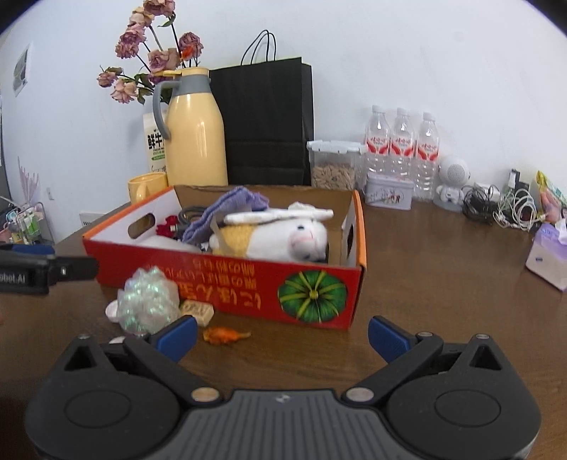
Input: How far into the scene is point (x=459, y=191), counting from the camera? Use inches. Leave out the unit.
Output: 21.4
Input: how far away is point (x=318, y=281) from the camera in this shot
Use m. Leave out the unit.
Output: 0.211
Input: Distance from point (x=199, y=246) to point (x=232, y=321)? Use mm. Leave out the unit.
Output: 103
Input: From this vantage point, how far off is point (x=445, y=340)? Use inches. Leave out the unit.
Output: 8.4
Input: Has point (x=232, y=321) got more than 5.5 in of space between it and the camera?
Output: Yes.
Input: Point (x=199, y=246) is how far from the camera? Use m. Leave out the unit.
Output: 0.300
